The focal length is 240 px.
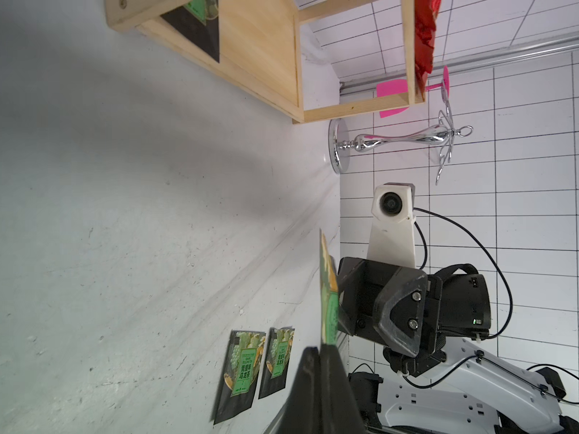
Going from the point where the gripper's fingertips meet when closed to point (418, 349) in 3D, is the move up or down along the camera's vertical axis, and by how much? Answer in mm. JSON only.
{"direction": "down", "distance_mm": 42}

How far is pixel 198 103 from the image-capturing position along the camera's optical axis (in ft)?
0.89

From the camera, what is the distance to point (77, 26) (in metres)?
0.18

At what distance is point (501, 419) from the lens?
0.32m

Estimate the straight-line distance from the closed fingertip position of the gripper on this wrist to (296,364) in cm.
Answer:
43.8

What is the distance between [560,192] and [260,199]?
2.408 ft

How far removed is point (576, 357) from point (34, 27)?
1006mm

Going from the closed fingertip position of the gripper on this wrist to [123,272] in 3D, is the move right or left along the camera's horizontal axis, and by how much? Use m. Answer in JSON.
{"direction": "left", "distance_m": 0.139}

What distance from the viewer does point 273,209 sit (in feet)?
1.32

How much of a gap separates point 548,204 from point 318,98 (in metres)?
0.63

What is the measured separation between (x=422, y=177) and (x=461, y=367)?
503 mm

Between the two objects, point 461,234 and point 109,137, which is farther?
point 461,234

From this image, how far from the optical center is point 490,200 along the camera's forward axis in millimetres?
605

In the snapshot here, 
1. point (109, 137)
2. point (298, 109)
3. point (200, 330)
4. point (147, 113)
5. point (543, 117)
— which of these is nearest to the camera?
point (109, 137)

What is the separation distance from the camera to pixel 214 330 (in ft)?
0.95

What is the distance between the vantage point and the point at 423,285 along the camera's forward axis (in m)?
0.18

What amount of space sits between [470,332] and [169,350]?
295 millimetres

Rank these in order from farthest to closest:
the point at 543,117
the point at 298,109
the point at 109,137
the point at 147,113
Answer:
1. the point at 543,117
2. the point at 298,109
3. the point at 147,113
4. the point at 109,137

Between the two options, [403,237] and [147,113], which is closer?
[403,237]

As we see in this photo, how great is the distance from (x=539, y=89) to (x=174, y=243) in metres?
0.88

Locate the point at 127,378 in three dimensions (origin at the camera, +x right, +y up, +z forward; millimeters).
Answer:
(-127, -121, 208)

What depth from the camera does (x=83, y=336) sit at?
0.604ft

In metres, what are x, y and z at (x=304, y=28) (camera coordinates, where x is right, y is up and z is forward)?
(0.036, 0.377, 0.521)

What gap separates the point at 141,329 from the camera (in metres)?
0.22

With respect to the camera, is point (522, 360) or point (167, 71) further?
point (522, 360)

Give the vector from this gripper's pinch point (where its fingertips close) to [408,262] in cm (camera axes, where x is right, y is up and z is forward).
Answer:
(9.3, 1.4, 10.6)

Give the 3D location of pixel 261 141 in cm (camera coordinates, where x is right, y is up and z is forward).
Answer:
(-3.9, 10.7, 37.8)
